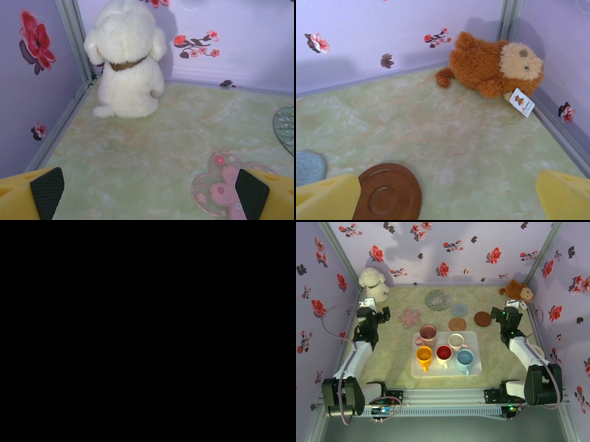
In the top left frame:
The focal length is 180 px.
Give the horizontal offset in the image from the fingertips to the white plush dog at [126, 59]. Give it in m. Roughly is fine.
left 0.04 metres

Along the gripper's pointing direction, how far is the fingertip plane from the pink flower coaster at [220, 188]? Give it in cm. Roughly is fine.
approx. 13 centimetres

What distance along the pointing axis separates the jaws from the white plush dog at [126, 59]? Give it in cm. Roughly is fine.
approx. 26 centimetres

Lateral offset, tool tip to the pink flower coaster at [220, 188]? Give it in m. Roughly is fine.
right 0.12 metres

